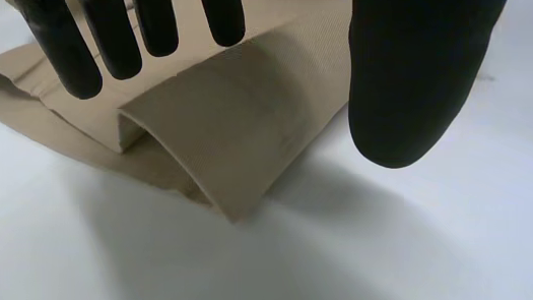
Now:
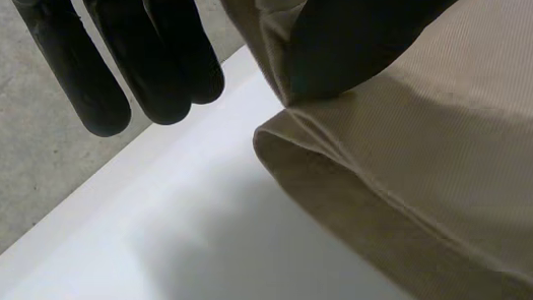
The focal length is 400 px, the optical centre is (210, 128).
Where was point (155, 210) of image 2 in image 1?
[21, 30]
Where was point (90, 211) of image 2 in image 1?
out of view
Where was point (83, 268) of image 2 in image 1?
out of view
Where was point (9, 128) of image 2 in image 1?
out of view
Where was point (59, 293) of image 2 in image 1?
out of view
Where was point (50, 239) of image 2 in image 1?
out of view
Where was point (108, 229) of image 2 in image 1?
out of view
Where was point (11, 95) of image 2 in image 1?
out of view
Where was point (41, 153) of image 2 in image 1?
out of view
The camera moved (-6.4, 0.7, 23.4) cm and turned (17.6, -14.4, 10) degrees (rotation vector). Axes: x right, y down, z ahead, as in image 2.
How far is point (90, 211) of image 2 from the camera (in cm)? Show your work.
Match in image 1: out of view, so can't triangulate
Estimated depth ~ 38.2 cm
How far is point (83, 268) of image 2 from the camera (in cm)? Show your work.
Match in image 1: out of view, so can't triangulate
Estimated depth ~ 29.2 cm
